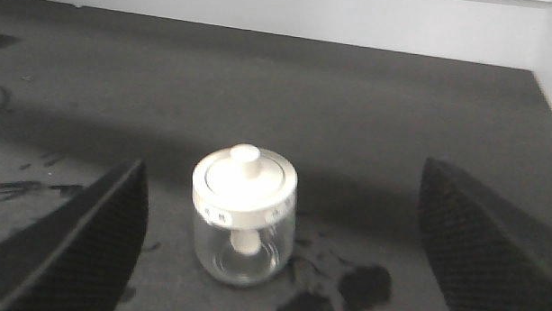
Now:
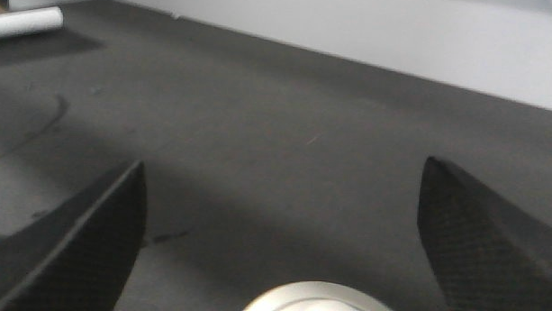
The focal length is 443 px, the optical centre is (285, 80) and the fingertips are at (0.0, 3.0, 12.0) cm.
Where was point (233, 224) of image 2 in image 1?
[175, 151]
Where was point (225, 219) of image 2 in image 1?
[169, 149]
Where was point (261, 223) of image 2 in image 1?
[194, 147]
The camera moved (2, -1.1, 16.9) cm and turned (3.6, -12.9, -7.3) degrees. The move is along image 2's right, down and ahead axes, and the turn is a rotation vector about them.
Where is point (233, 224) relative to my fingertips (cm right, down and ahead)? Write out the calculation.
In image 1: (175, 151)
Lens distortion: small
With the camera's turn undone = (175, 151) rotated by (-3.6, 12.9, 7.3) degrees = (266, 169)
Shift in y = 169 - 224 = -55 px
Pixels from centre = 169 - 80 = 89 px
Depth = (focal length × move down - pixels from centre × move ahead) / shift = (443 × (-1.1) - 89 × 16.9) / (-55) = (-487.3 - 1504.1) / (-55) = -1991.4 / (-55) = 36.2 cm
Right of the camera = (x - centre x) × depth / focal length = (233 - 285) × 36.2 / 443 = -4.2 cm
Down from the camera = (y - centre y) × depth / focal length = (224 - 80) × 36.2 / 443 = 11.8 cm
Offset = (right, down, depth) - fingertips = (-4.2, 11.8, 36.2) - (0.0, 3.0, 12.0) = (-4.2, 8.8, 24.2) cm
Would closing now pinch that exact spot? no
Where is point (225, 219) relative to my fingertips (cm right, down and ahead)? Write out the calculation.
In image 1: (169, 149)
Lens distortion: small
With the camera's turn undone = (169, 149) rotated by (-3.6, 12.9, 7.3) degrees = (261, 166)
Shift in y = 166 - 219 = -53 px
Pixels from centre = 166 - 80 = 86 px
Depth = (focal length × move down - pixels from centre × move ahead) / shift = (443 × (-1.1) - 86 × 16.9) / (-53) = (-487.3 - 1453.4) / (-53) = -1940.7 / (-53) = 36.6 cm
Right of the camera = (x - centre x) × depth / focal length = (225 - 285) × 36.6 / 443 = -5.0 cm
Down from the camera = (y - centre y) × depth / focal length = (219 - 80) × 36.6 / 443 = 11.5 cm
Offset = (right, down, depth) - fingertips = (-5.0, 11.5, 36.6) - (0.0, 3.0, 12.0) = (-5.0, 8.5, 24.6) cm
Would closing now pinch that exact spot? no
